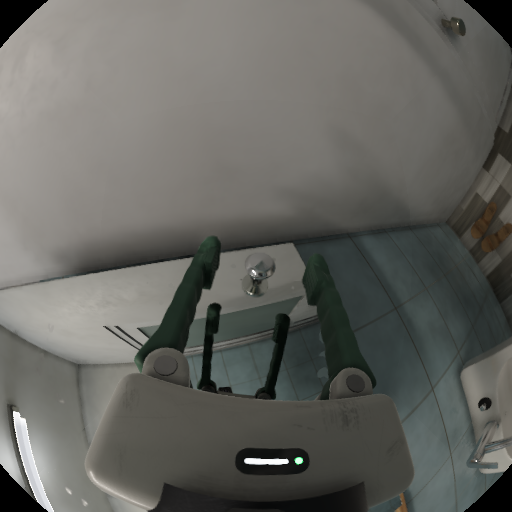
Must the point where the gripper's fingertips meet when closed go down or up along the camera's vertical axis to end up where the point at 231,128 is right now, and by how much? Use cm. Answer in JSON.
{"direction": "up", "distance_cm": 18.9}

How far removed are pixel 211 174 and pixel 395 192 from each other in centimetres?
52.4

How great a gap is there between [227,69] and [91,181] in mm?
256

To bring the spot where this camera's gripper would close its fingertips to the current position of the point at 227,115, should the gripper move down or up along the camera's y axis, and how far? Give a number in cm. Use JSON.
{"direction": "up", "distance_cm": 20.1}

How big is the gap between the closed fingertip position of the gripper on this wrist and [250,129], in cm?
20.8

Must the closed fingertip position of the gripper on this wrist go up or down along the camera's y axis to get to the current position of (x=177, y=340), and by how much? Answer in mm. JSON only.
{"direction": "down", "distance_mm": 32}

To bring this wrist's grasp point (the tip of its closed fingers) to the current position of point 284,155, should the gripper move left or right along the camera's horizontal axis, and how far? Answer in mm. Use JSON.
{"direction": "right", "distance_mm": 42}

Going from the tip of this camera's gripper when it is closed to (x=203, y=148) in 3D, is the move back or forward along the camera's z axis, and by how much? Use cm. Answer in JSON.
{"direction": "forward", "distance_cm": 8.0}

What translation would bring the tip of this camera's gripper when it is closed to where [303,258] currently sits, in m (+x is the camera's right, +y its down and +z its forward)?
(0.108, 0.001, 0.292)

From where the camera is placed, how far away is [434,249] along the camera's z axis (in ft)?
2.021

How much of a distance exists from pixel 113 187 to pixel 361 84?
1.462ft

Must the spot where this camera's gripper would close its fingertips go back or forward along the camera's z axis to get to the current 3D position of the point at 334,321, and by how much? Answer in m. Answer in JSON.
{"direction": "back", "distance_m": 0.071}

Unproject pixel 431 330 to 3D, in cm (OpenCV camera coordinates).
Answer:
(48.8, 20.7, 37.2)

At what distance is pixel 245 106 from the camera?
0.222 meters

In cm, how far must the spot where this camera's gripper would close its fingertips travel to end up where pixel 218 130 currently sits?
20.5

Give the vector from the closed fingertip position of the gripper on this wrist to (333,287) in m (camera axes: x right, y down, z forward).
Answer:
(0.050, 0.018, -0.040)

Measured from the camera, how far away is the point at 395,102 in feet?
0.795

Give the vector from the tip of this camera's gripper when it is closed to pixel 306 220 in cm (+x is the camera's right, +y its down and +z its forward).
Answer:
(11.4, -9.0, 28.2)

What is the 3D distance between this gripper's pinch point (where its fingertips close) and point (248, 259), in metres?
0.039

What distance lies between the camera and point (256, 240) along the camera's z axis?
0.461 m
